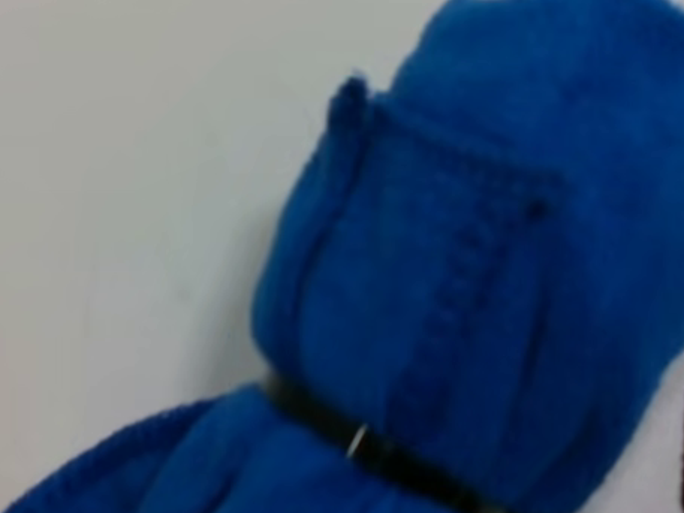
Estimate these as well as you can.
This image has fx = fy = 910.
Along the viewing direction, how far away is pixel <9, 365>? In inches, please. About 7.6 inches from the camera.
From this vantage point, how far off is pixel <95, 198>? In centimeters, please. Estimated at 20.2 centimeters.
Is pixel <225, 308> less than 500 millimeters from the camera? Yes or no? Yes.
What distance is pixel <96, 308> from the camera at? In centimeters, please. Close to 19.4 centimeters.
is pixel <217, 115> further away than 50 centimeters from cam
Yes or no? No.
